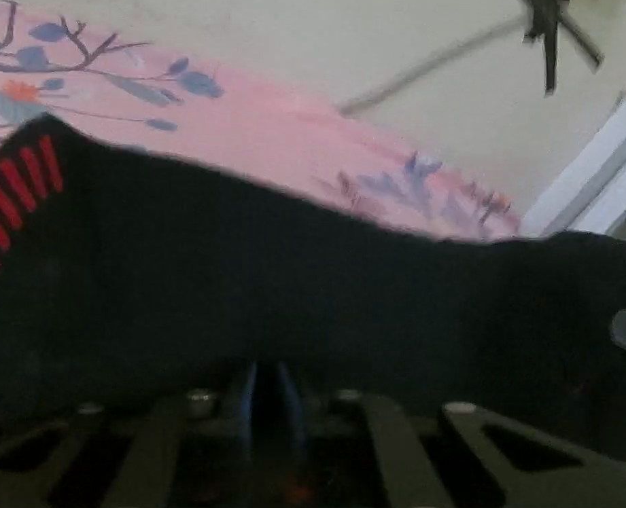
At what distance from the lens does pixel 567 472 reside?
6.7 centimetres

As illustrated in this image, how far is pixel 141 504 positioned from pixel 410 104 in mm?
513

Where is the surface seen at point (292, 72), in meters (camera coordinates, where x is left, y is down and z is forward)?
(0.017, -0.168, 0.447)

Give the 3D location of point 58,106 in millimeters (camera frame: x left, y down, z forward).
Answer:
(148, -88, 261)

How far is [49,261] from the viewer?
0.129 m

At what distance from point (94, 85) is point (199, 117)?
83 millimetres

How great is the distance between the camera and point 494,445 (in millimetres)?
78

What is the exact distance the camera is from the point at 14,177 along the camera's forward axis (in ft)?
0.434

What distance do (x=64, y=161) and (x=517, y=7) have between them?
1.628ft

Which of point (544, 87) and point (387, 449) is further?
point (544, 87)

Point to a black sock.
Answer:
(264, 276)

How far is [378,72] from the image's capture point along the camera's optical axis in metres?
0.477

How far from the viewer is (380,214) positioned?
411 mm

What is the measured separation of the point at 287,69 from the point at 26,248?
0.368 meters

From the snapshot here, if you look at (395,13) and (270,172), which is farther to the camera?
(395,13)

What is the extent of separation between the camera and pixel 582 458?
7.2 cm

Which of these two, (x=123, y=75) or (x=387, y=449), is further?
(x=123, y=75)

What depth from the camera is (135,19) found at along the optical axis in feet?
1.180
